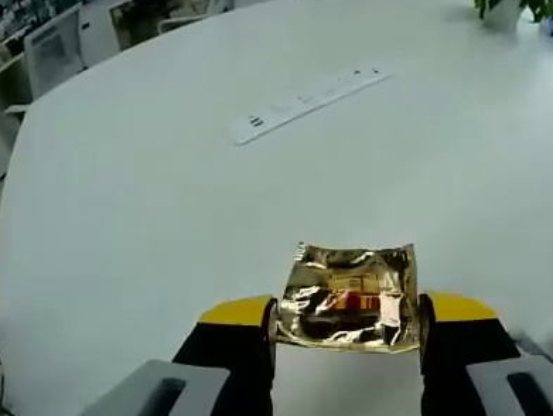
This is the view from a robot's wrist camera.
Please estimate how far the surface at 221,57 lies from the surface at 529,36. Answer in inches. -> ~36.1 in.
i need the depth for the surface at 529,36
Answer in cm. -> ~55.9 cm.
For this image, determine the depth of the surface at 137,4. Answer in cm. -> ~252.0 cm.
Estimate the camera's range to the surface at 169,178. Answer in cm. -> ~35.5 cm.
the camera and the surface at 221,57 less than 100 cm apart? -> Yes.
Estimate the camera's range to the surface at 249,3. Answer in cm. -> ~234.9 cm.
